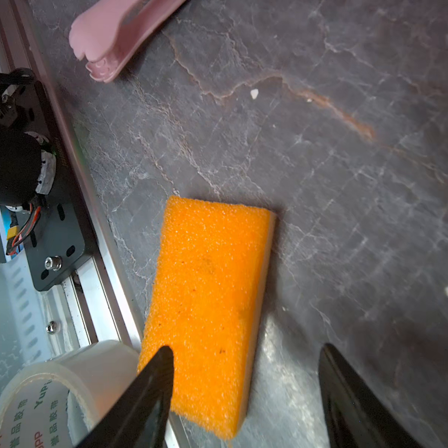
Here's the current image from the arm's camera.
Q: Does a 4.7 centimetres opening suffice to grasp the loose orange sponge seen at x=210, y=303 across its width? Yes or no?
A: No
Q: Give me the range from the camera to the loose orange sponge seen at x=210, y=303. Tell me briefly.
A: 14.6 centimetres, roughly.
